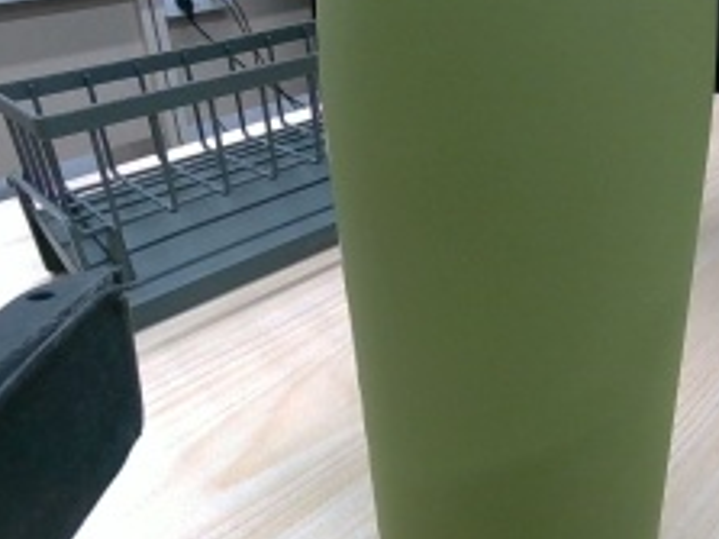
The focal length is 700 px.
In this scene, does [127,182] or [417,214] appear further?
[127,182]

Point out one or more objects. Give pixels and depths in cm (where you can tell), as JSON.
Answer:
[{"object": "basket", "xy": [172, 172]}, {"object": "bottle", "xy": [517, 221], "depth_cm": 10.2}]

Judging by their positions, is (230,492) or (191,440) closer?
(230,492)

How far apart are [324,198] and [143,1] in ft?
4.796

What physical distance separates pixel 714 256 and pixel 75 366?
32.4 centimetres

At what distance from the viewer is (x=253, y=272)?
1.169 feet

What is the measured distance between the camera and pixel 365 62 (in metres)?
0.101

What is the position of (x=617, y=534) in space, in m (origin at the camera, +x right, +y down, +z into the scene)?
(0.052, 0.053, 0.139)

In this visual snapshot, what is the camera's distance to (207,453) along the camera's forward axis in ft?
0.826

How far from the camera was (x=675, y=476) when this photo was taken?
21.3cm

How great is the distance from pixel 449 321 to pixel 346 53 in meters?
0.045

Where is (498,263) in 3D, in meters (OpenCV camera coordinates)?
(0.021, -0.001, 0.106)

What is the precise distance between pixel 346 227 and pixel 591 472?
0.208ft

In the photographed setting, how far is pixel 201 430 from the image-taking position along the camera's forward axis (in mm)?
263

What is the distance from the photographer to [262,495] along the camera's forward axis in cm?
23.1

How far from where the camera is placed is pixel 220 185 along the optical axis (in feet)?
1.293

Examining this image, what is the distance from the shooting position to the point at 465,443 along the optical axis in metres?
0.126
